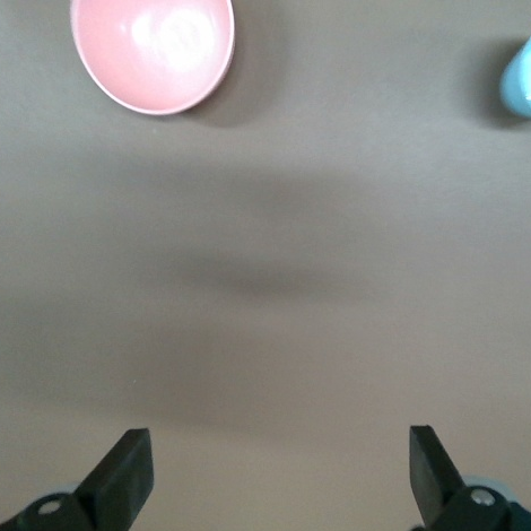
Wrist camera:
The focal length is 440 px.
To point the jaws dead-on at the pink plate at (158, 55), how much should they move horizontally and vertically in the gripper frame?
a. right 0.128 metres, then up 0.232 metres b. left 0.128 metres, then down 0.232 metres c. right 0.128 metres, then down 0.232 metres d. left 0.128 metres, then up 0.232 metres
d.
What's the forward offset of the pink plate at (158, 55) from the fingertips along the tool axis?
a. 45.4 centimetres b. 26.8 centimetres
b.
